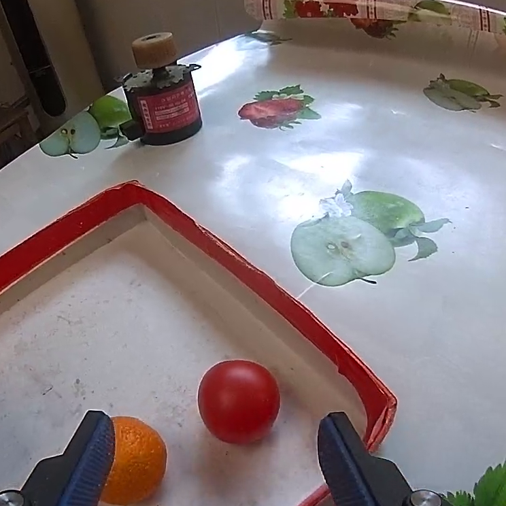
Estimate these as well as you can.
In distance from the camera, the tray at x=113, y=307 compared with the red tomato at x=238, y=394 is farther.
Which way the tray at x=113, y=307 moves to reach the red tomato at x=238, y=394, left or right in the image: right.
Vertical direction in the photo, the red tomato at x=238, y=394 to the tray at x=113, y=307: up.
